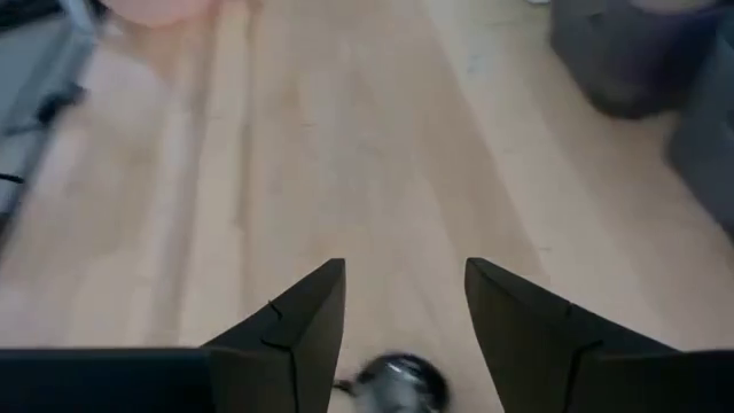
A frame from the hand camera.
Looking at this photo, what's the depth of the surface at (634, 244)?
0.214 metres.
Need the farther of the surface at (39, 156) and the surface at (481, 314) from the camera.
The surface at (39, 156).
distance camera the surface at (16, 168)
0.377 metres.
How far into the scene is the surface at (459, 54), counting from the camera?
0.338 metres.
Depth estimate for the surface at (486, 170), please.
0.264 metres.
Depth reading at the surface at (246, 243)?
0.274 metres.
